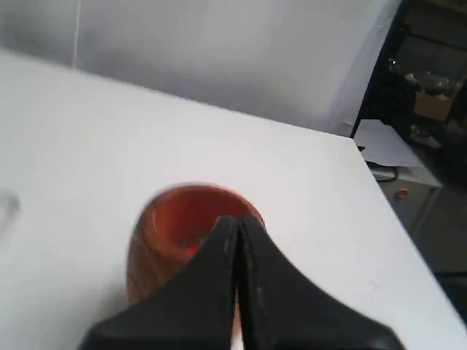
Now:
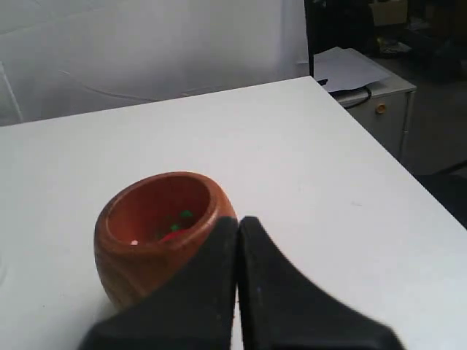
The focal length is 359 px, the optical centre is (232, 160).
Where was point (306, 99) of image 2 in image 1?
[343, 160]
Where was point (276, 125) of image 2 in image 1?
[310, 174]
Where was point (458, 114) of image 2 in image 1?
[464, 225]
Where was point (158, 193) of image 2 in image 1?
[202, 203]
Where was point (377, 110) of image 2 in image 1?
[398, 194]
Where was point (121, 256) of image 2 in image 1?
[161, 255]
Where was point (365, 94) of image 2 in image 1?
[392, 174]
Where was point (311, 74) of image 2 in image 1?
[352, 137]
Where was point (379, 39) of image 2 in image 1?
[413, 126]
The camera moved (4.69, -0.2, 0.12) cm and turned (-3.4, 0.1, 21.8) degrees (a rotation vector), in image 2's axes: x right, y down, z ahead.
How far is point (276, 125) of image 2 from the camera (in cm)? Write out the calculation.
Same point in image 1: (310, 174)
Lens distortion: small
With the camera's turn undone = (310, 174) rotated by (3.4, -0.1, -21.8) degrees = (305, 123)
Disparity in x = 305 - 276 = 29 px
Pixels from centre = 305 - 232 = 73 px
Depth = (focal length * move right - pixels from centre * move ahead) / disparity = (359 * 4.69 - 73 * 0.12) / 29 = (1683.71 - 8.76) / 29 = 1674.95 / 29 = 57.8 cm
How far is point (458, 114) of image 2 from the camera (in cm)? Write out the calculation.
Same point in image 1: (464, 225)
Lens distortion: small
With the camera's turn undone = (464, 225) rotated by (3.4, -0.1, -21.8) degrees = (466, 114)
Disparity in x = 466 - 458 = 8 px, too small to triangulate
Depth: about 204.6 cm
